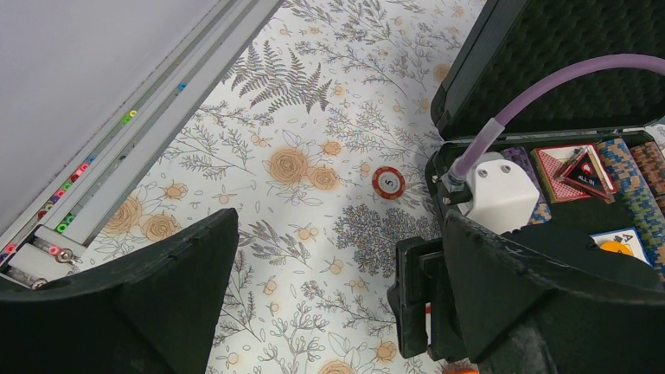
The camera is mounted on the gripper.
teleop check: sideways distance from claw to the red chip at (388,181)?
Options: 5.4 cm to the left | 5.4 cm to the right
5.4 cm to the right

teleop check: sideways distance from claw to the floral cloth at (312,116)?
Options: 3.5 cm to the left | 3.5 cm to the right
3.5 cm to the left

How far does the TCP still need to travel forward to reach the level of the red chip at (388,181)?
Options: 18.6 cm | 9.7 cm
18.6 cm

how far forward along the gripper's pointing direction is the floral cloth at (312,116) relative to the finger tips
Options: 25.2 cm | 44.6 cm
25.2 cm

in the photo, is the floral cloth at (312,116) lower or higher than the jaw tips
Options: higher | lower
higher

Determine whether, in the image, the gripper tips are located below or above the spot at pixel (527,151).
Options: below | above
below

